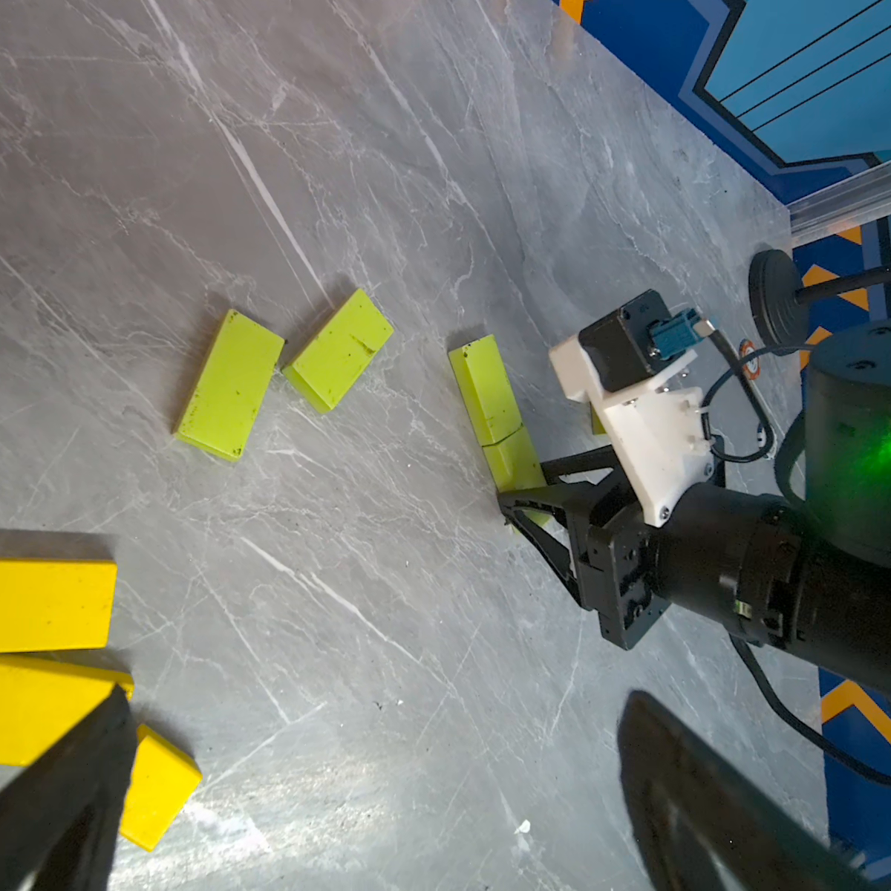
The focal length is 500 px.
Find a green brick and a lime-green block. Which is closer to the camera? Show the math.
Green brick: at (335, 357), depth ≈ 25.7 cm
Lime-green block: at (221, 413), depth ≈ 22.4 cm
Depths: 22.4 < 25.7
Closer: lime-green block
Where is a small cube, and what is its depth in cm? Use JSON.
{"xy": [167, 777], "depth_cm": 19.8}
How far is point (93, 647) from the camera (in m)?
0.190
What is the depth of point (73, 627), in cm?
18.7
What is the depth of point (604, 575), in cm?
24.3
